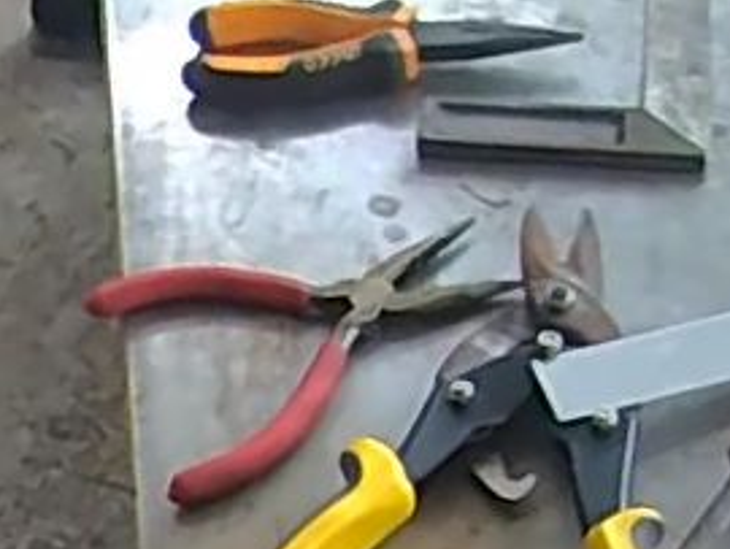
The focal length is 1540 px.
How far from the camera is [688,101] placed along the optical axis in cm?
63.0

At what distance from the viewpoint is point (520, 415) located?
506mm

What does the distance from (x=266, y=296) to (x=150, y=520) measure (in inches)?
3.99

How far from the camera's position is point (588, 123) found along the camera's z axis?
0.619 meters

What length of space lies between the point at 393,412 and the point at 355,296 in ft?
0.163

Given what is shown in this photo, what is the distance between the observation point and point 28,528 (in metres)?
1.423

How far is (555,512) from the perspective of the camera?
1.624ft

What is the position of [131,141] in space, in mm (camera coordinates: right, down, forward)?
(-96, -54, 636)

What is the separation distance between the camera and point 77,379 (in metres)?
1.545

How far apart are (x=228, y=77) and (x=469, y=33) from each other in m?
0.101

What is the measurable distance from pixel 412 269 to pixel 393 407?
0.058m

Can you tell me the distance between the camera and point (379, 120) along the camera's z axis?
63.0 cm

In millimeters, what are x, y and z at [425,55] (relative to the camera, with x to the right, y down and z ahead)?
(25, -90, 644)

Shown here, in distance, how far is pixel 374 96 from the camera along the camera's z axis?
63.8 centimetres

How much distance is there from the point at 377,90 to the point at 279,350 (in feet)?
0.453

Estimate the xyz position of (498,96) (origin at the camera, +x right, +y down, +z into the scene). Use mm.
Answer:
(55, -73, 640)

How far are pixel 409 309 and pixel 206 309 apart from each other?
0.075 m

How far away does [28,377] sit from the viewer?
154.8 cm
